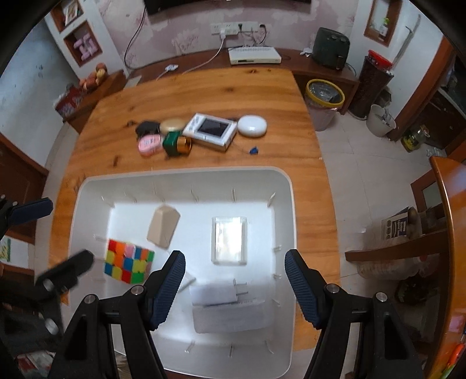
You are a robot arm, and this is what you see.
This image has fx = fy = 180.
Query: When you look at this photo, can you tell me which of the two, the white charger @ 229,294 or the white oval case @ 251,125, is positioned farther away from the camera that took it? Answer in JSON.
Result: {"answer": "white oval case"}
